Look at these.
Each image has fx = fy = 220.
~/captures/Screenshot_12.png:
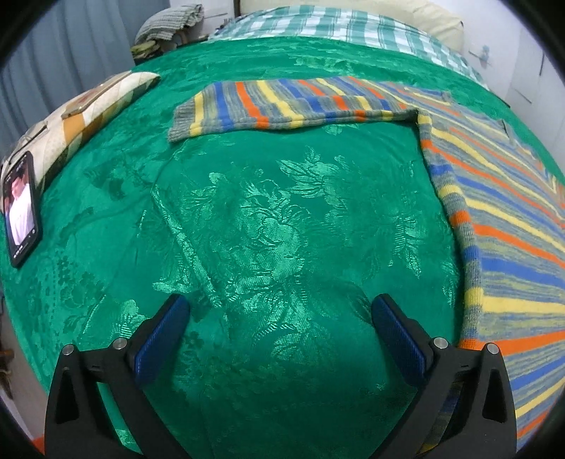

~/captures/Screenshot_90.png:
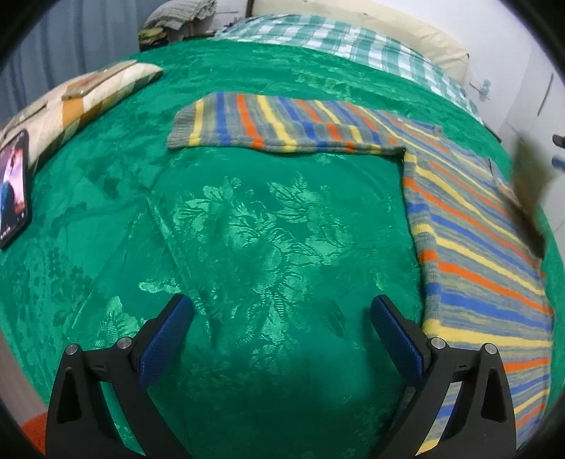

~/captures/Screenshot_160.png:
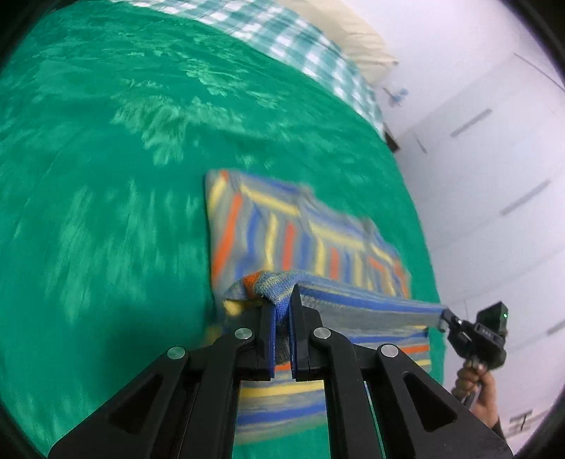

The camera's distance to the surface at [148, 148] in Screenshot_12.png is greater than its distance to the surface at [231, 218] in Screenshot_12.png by 51 mm.
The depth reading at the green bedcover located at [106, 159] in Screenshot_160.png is 162 mm.
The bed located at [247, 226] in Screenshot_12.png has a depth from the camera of 119 mm.
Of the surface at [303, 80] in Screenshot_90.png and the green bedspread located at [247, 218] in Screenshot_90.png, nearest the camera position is the green bedspread located at [247, 218] in Screenshot_90.png.
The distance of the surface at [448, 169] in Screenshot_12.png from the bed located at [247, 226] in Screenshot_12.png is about 164 mm.
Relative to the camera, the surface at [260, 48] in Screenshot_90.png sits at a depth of 543 mm.
